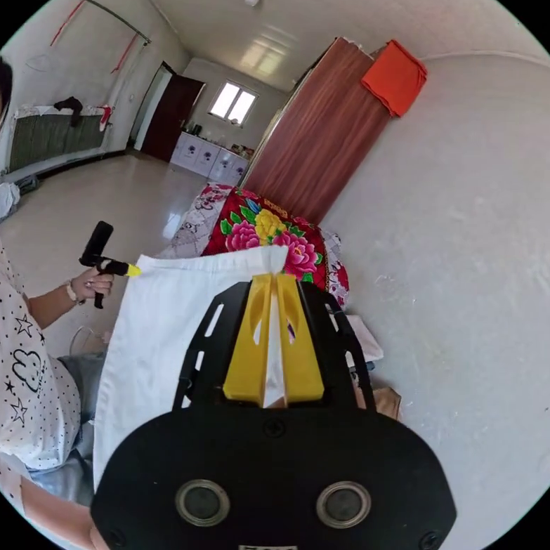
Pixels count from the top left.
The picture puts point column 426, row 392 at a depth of 0.7 m.
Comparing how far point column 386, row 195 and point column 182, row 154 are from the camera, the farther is point column 182, row 154.
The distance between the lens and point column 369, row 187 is 1.4 m.
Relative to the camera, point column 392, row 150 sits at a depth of 1.3 m.
